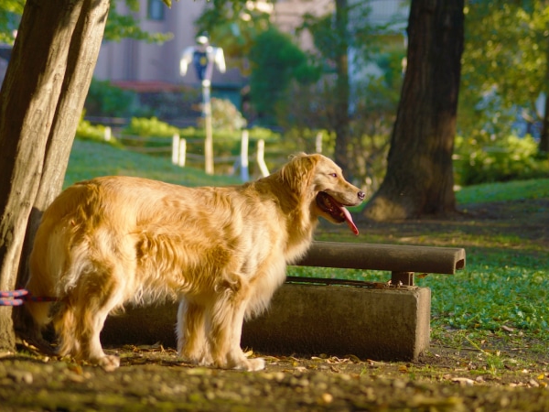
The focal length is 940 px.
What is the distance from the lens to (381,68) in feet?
140

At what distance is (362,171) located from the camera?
84.2 ft

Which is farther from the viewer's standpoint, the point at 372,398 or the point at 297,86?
the point at 297,86

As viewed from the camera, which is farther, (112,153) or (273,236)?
(112,153)

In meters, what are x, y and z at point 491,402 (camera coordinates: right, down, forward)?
(1.12, 1.01, 4.86)

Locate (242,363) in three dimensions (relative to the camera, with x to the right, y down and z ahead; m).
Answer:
(-0.22, 1.09, 6.52)

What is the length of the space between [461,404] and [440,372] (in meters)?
2.05

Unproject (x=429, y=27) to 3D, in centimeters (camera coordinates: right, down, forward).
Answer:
(271, -312, 1640)

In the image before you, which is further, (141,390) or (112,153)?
(112,153)

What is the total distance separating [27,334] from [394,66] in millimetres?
22333

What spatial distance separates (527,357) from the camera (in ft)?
25.3

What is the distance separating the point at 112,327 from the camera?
741cm

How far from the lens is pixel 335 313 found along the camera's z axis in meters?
7.27

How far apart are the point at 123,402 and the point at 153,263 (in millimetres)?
1805

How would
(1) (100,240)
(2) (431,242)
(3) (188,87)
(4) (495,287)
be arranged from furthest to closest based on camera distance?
(3) (188,87) → (2) (431,242) → (4) (495,287) → (1) (100,240)

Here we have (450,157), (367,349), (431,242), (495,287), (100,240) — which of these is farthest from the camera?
(450,157)

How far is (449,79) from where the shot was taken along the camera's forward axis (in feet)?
54.1

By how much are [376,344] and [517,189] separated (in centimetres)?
1434

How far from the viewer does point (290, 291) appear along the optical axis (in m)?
7.31

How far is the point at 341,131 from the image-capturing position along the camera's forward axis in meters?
25.7

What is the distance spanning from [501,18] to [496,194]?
585 centimetres

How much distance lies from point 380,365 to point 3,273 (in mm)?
2821

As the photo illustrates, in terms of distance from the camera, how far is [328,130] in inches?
1033
